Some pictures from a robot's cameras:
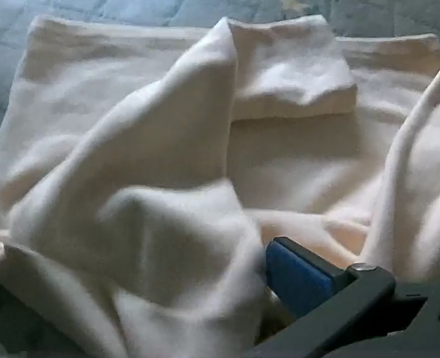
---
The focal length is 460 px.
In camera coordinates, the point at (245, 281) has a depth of 16 cm.
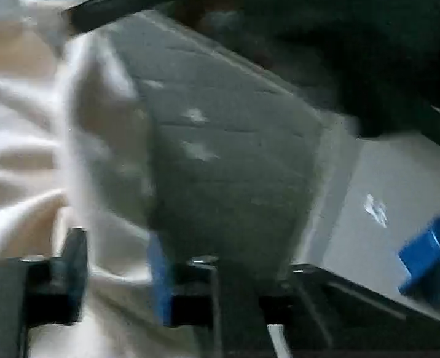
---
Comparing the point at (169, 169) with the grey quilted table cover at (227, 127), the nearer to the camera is the point at (169, 169).
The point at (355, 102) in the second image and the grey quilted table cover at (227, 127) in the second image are 14 cm apart.
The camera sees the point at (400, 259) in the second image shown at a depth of 143 cm.
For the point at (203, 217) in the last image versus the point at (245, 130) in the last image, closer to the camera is the point at (203, 217) in the last image.
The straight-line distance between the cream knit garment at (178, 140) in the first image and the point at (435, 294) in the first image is 14 cm.
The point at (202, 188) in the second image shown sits 29 cm from the camera.
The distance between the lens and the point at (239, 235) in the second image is 27 cm.
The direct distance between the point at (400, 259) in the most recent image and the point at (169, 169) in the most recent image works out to 133 cm.
